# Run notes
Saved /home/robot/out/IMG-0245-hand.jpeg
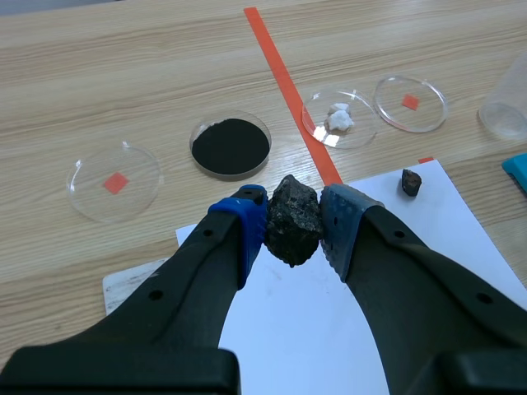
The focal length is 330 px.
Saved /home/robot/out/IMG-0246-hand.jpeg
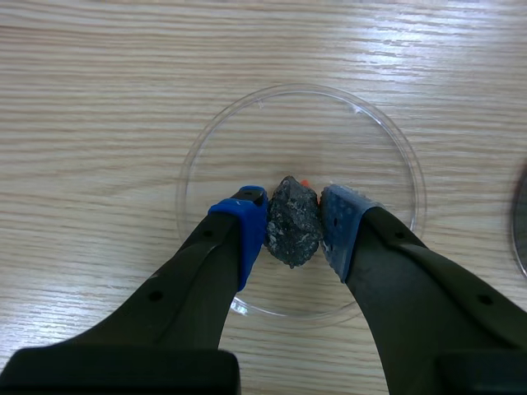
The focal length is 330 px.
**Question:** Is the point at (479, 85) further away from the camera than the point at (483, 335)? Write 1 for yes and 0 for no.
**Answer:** 1

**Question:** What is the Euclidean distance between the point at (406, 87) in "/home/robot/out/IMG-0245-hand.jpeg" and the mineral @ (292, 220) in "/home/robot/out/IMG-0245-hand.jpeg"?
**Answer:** 0.363 m

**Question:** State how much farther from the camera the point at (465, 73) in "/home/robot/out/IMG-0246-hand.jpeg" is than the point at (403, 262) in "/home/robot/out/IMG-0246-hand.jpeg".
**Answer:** 0.028 m

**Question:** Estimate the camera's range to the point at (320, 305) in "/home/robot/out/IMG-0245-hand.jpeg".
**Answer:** 0.280 m

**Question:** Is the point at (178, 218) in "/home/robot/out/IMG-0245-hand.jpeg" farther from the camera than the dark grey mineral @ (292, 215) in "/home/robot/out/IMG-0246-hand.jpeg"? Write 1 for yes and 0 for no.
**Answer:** 1

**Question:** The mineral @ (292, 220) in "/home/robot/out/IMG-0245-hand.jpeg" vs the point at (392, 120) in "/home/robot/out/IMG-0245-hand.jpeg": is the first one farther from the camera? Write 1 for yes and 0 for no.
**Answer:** 0

